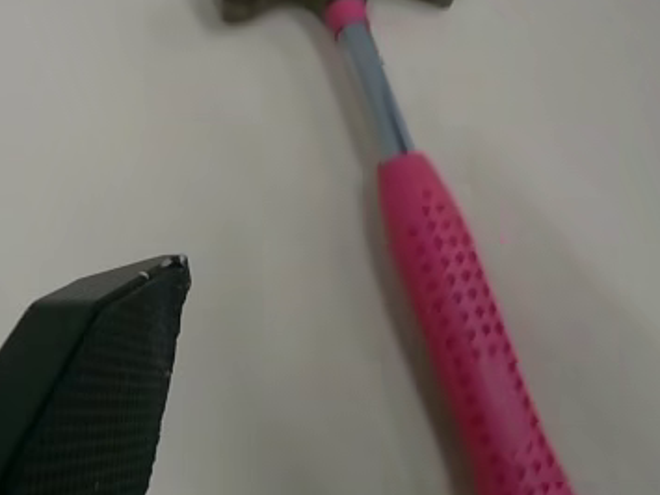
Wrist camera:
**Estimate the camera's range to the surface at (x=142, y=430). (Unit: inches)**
3.5

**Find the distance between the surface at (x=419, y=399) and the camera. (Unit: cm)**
18.1

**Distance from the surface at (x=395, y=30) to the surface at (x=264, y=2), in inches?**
1.6

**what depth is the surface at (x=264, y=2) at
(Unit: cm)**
20.8

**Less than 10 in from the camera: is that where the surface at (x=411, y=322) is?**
yes

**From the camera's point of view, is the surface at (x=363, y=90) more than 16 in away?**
no

